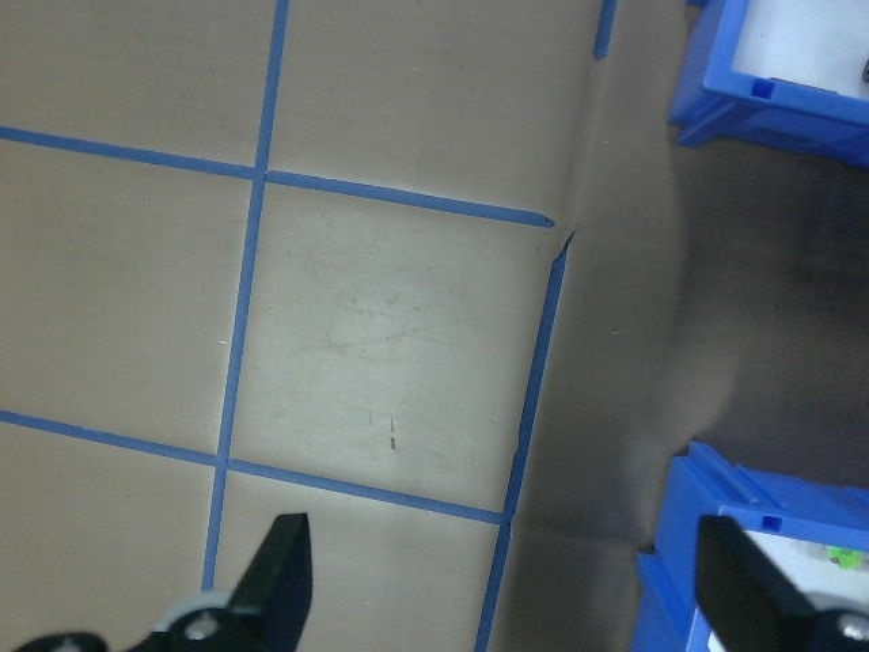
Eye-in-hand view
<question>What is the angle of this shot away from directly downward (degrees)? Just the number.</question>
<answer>9</answer>
